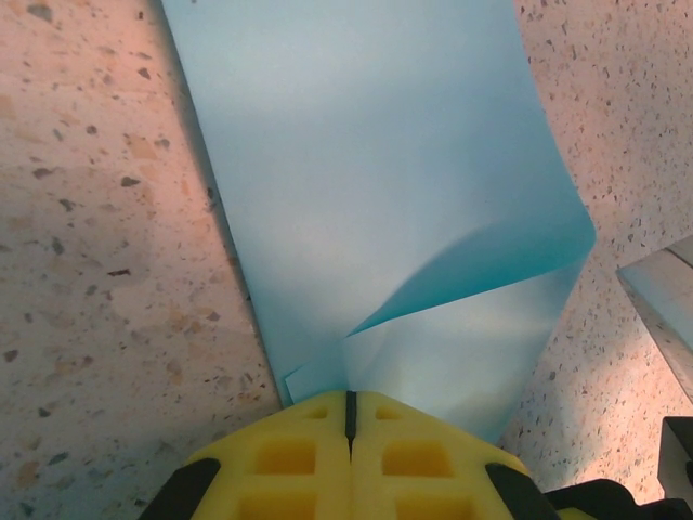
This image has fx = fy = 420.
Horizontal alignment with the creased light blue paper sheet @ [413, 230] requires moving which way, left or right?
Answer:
right
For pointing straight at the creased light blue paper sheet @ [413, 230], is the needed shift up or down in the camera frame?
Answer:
up
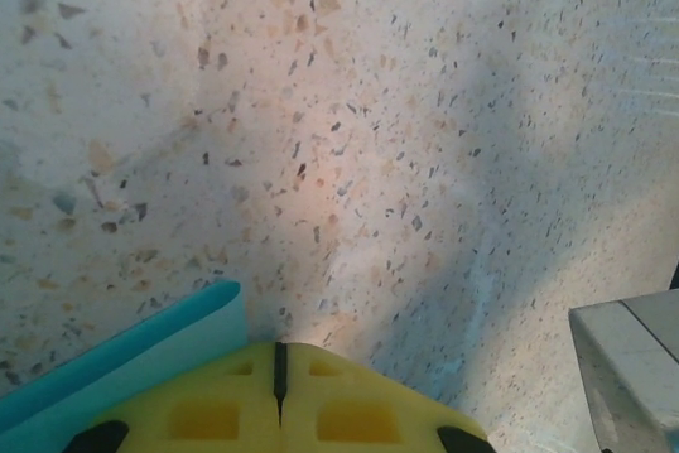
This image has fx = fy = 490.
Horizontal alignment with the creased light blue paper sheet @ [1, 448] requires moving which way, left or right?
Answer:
left
